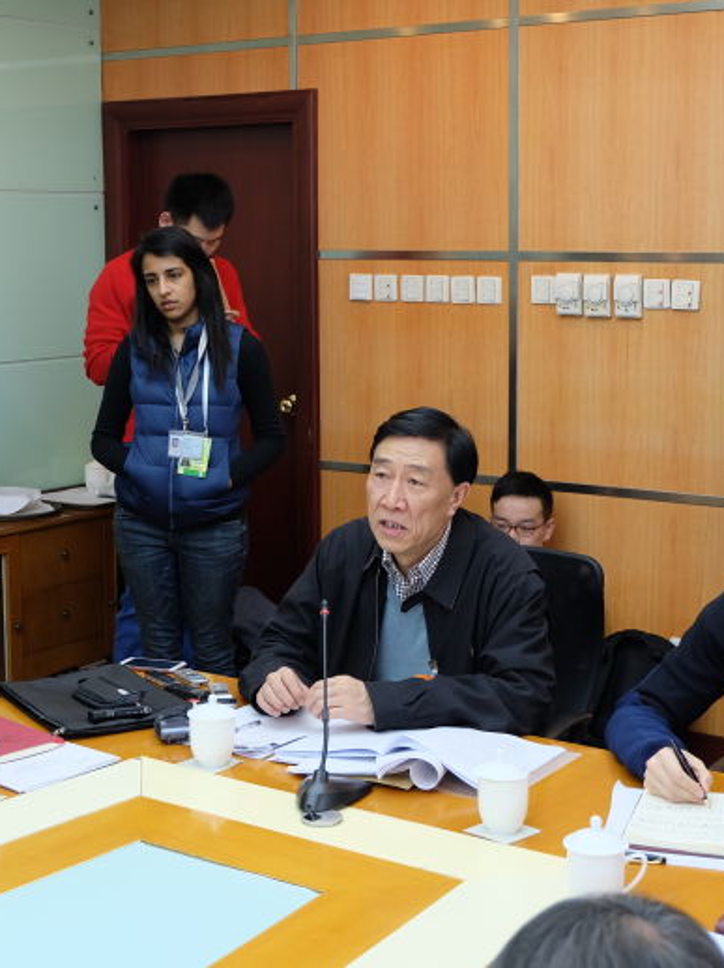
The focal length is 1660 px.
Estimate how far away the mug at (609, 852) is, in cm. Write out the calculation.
Opposite edges: (565, 860), (647, 860)
True size parallel to the image plane: about 11.4 cm
Size in pixels = 647 - 565 = 82 px
Distance from the camera = focal length * true size / size in pixels = 1660 * 11.4 / 82 = 230.8 cm
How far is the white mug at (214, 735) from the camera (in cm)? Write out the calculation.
Opposite edges: (210, 699), (213, 771)
True size parallel to the image plane: about 12.3 cm
Size in pixels = sqrt((213 - 210)^2 + (771 - 699)^2) = 72 px
Distance from the camera = focal length * true size / size in pixels = 1660 * 12.3 / 72 = 283.6 cm
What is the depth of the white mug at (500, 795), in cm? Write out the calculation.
Opposite edges: (503, 762), (503, 839)
True size parallel to the image plane: about 12.0 cm
Size in pixels = 839 - 762 = 77 px
Distance from the camera = focal length * true size / size in pixels = 1660 * 12.0 / 77 = 258.7 cm
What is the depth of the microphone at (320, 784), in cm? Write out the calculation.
Opposite edges: (327, 602), (301, 818)
True size parallel to the image plane: about 35.9 cm
Size in pixels = sqrt((327 - 301)^2 + (818 - 602)^2) = 218 px
Distance from the camera = focal length * true size / size in pixels = 1660 * 35.9 / 218 = 273.4 cm
